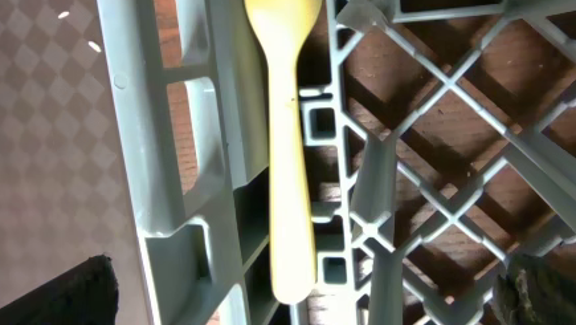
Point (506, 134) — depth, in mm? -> It's 158 mm away.
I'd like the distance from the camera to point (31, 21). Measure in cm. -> About 21.4 cm from the camera.
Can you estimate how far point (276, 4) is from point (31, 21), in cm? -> Approximately 14.2 cm.
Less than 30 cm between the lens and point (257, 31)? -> Yep
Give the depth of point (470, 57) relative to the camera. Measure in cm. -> Around 15.0 cm.
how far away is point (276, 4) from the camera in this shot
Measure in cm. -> Approximately 14.8 cm.
